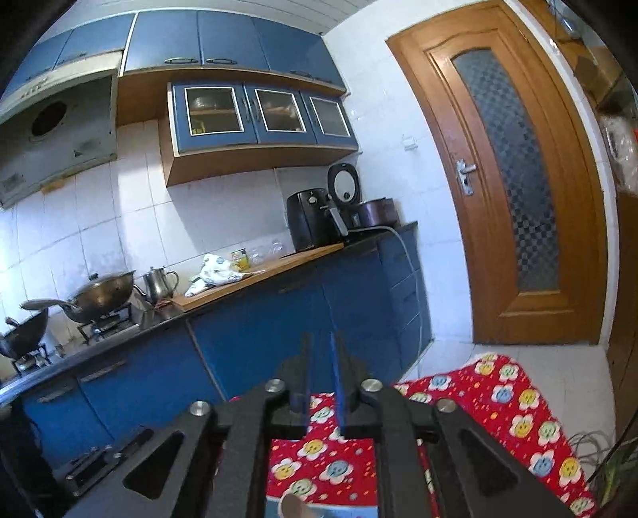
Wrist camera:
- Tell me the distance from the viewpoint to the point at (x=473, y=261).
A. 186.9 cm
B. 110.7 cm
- B.
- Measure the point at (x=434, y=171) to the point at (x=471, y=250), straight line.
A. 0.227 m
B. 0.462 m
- B.
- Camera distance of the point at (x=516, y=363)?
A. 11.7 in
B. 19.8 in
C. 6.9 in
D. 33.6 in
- A.
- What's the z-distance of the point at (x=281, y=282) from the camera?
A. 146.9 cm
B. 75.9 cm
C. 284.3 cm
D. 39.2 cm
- B.
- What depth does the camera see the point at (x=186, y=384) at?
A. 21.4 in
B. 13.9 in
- A.
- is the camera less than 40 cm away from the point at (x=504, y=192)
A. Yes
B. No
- B.
